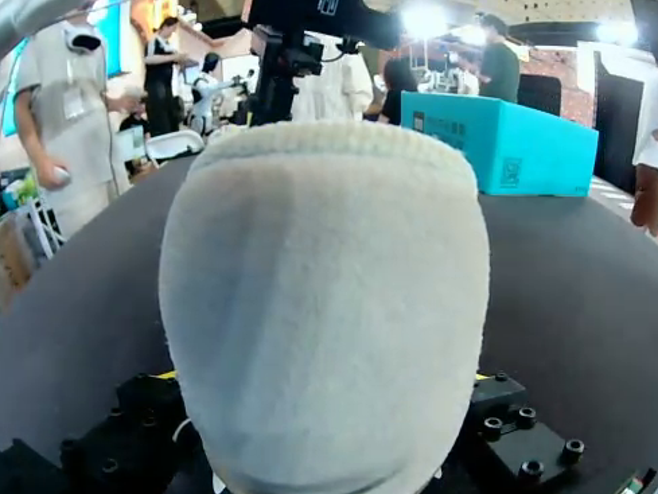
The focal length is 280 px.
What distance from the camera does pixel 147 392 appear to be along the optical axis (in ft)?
0.21

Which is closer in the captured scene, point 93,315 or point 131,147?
point 93,315

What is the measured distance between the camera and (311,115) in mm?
1446

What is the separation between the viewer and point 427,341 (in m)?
0.05

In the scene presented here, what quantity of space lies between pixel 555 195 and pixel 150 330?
584 mm

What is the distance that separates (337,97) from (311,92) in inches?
5.65

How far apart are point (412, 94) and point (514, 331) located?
56.0 centimetres

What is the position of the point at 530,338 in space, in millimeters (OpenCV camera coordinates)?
(131, 57, 142)

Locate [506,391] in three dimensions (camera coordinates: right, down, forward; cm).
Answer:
(5.5, 4.4, 6.7)

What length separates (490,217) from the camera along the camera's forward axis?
0.977ft

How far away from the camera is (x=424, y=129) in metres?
0.52

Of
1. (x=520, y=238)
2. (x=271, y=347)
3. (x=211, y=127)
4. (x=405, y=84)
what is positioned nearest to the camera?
(x=271, y=347)

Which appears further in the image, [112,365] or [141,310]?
[141,310]

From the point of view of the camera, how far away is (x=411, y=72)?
5.222 feet

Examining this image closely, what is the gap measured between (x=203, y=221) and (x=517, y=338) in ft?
0.60

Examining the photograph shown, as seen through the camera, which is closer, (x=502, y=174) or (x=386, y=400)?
(x=386, y=400)

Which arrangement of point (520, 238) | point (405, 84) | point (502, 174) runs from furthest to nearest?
point (405, 84) → point (502, 174) → point (520, 238)

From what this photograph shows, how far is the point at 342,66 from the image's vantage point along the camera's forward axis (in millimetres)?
1310

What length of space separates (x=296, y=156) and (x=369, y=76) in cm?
166.9

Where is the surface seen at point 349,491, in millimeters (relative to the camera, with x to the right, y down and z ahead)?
(5, 56, 47)

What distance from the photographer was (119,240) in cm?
28.7

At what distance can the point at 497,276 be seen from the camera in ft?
0.66

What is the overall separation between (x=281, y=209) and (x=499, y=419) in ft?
0.27
